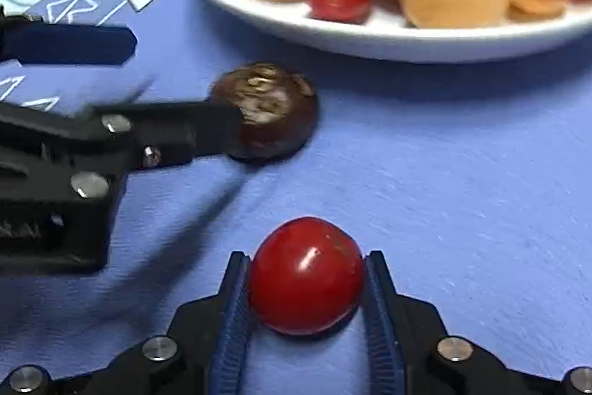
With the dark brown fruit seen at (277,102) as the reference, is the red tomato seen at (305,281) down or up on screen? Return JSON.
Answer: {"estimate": "down"}
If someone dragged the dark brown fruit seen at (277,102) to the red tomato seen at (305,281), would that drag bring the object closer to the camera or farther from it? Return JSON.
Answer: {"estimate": "closer"}
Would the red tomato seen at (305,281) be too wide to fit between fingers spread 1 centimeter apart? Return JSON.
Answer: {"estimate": true}
